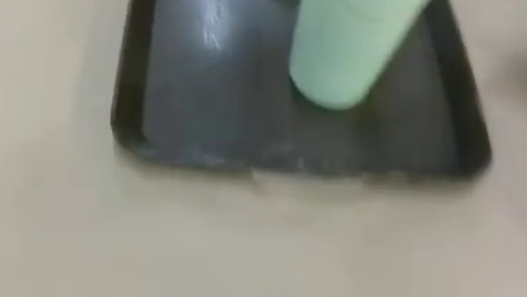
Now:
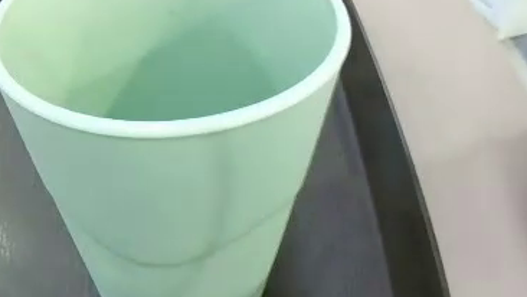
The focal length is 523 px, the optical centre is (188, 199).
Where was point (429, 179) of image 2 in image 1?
[462, 24]
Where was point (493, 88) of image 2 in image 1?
out of view
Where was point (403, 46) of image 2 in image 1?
out of view
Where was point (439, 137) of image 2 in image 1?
[469, 1]
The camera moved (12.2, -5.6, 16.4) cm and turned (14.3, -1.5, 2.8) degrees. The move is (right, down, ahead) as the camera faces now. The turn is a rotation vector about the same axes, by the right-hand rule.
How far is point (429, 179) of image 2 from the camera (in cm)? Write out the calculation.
In image 1: (462, 24)
Lens distortion: too large to triangulate
Estimated depth ~ 28.9 cm
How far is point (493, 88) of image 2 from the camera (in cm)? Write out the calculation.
In image 1: out of view, so can't triangulate
Estimated depth ~ 34.2 cm
